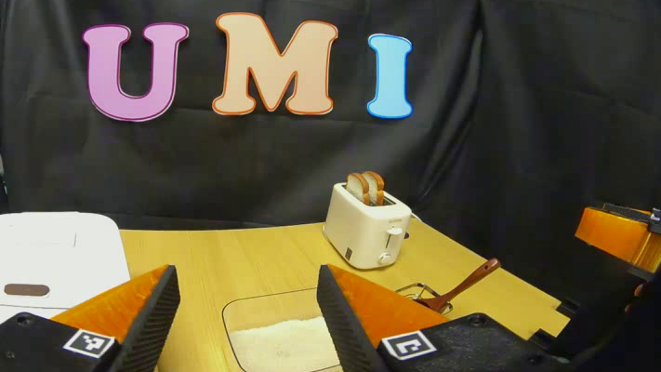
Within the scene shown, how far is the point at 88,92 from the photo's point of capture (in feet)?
1.71

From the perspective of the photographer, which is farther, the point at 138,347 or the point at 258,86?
the point at 258,86

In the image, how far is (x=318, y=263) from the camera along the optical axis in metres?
0.64

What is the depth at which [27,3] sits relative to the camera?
298 millimetres

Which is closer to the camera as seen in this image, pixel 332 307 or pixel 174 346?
pixel 332 307

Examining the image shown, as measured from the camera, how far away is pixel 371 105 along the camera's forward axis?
832mm

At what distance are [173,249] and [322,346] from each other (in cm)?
41.1

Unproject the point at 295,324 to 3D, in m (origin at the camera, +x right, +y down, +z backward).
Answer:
(-0.040, 0.250, -0.426)

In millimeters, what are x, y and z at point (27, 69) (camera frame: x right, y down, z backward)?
(-727, -299, -381)

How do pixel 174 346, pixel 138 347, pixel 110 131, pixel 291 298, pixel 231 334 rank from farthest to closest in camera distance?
1. pixel 110 131
2. pixel 291 298
3. pixel 231 334
4. pixel 174 346
5. pixel 138 347

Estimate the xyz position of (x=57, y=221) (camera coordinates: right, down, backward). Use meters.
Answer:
(-0.360, 0.078, -0.277)

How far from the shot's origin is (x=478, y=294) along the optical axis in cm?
53.2

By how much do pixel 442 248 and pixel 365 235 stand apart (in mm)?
285

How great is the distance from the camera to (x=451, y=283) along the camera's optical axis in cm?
57.8

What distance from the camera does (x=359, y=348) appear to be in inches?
3.44

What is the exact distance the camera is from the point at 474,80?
2.727 feet

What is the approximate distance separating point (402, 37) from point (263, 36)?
424 millimetres

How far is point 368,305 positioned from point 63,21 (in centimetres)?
89.8

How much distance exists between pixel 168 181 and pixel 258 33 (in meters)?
0.50

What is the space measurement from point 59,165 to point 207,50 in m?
0.53

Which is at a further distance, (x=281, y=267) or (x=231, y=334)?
(x=281, y=267)

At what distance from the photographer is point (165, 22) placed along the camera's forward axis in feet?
1.74

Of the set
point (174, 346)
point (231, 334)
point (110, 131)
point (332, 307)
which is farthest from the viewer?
point (110, 131)
